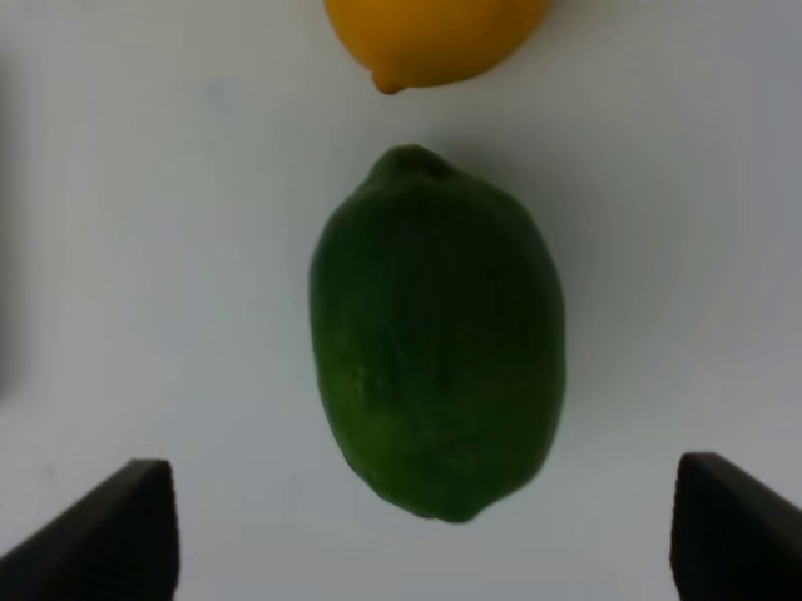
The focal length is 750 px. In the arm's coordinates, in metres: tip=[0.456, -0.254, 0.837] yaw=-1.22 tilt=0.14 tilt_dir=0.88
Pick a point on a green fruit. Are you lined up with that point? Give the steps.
Green fruit: pixel (439, 322)
Where the gripper would land: (434, 388)
Gap right in the image ≈ 0.001 m
Gap up in the image ≈ 0.015 m
Image right, in the arm's axes = (cos(yaw), sin(yaw)) = (cos(-1.22), sin(-1.22)) = (0.344, -0.939)
Image up, in the arm's axes = (-sin(yaw), cos(yaw)) = (0.939, 0.344)
Move = gap right × image right + gap up × image up = 0.001 × (0.344, -0.939) + 0.015 × (0.939, 0.344) = (0.014, 0.004) m
Target = tip + move = (0.456, -0.254) + (0.014, 0.004) = (0.470, -0.250) m
Distance to move = √(0.014² + 0.004²) = 0.015 m
Lined up (within 0.02 m)? 0.015 < 0.02, so yes
